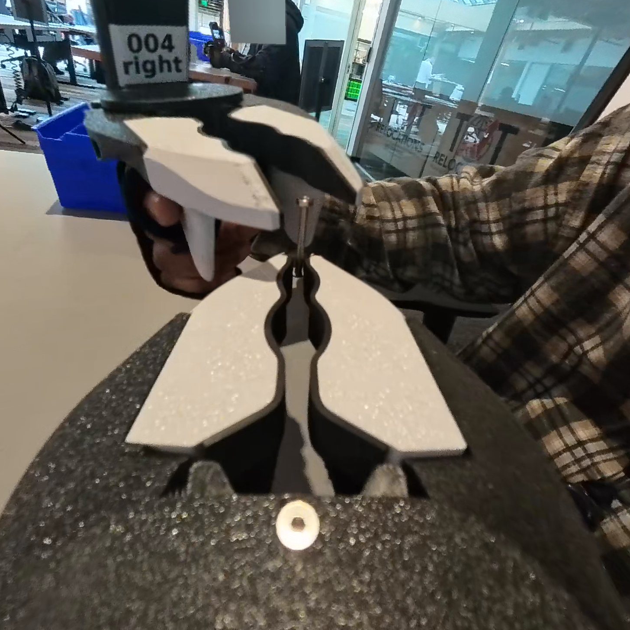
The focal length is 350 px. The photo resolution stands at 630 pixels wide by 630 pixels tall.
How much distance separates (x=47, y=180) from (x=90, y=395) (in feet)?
2.04

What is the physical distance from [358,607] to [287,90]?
2.00 metres

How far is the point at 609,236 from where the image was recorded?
285 millimetres

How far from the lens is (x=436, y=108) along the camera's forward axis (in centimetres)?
287.2

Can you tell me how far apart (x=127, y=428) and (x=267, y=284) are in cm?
5.5

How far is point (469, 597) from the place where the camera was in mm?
47

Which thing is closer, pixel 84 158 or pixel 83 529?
pixel 83 529

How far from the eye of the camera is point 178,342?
0.281ft

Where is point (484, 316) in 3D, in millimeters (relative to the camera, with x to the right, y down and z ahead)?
(218, -2, 461)

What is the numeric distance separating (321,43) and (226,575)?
6.326 ft

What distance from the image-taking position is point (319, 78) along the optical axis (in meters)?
1.58

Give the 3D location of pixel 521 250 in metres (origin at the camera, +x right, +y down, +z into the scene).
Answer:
(0.200, -0.066, 0.343)

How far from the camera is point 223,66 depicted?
1.64 meters

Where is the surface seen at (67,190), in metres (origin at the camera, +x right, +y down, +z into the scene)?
(-0.329, -0.168, 0.437)

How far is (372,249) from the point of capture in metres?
0.36

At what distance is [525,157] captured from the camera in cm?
34.6

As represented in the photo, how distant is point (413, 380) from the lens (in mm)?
80

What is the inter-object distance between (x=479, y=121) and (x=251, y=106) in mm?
2898

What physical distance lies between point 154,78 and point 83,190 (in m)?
0.34
